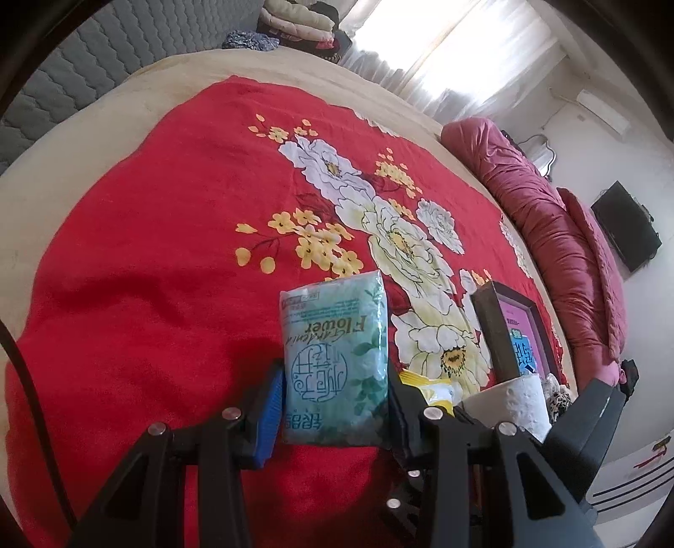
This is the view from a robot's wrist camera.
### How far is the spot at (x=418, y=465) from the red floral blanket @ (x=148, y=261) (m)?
0.176m

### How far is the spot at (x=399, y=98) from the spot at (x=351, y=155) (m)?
1.331m

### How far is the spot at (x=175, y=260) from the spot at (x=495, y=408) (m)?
0.280m

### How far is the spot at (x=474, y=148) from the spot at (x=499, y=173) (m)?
0.151m

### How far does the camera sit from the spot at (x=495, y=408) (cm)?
18.2cm

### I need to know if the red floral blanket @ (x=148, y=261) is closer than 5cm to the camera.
no

